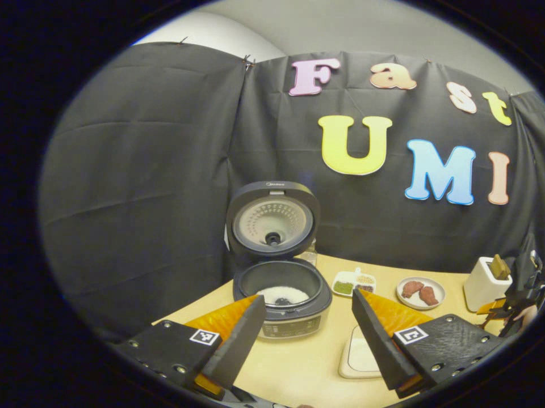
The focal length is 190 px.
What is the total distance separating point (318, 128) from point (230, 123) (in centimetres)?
59.3

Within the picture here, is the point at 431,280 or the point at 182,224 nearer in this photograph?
the point at 431,280

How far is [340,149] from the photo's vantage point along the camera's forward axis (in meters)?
0.825

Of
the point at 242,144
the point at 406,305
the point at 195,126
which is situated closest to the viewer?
the point at 406,305

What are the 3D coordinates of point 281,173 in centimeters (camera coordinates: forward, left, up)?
(100.9, -4.9, 19.4)

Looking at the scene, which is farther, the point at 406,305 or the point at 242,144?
the point at 242,144

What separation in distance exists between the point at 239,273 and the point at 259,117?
3.292 feet

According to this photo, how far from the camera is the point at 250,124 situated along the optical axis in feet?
3.419

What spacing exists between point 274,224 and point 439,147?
2.880ft

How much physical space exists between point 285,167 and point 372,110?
1.970 feet

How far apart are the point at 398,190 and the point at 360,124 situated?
424 millimetres

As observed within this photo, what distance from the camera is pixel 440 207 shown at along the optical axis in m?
0.598

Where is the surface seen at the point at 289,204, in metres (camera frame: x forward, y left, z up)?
(0.469, -0.043, -0.002)

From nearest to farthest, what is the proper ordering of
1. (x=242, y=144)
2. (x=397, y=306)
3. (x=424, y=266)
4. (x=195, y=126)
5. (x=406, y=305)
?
(x=397, y=306) < (x=406, y=305) < (x=424, y=266) < (x=195, y=126) < (x=242, y=144)

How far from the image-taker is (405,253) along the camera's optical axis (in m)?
0.718

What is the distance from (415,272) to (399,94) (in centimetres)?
107.7

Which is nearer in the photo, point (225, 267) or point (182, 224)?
point (182, 224)

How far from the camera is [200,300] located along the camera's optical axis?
1.719ft

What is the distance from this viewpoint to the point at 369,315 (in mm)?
83

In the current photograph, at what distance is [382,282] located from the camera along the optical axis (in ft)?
1.977

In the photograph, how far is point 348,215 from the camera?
2.823 ft

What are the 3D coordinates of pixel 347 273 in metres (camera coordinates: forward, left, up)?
(0.695, -0.320, -0.352)

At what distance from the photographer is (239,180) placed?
3.693ft
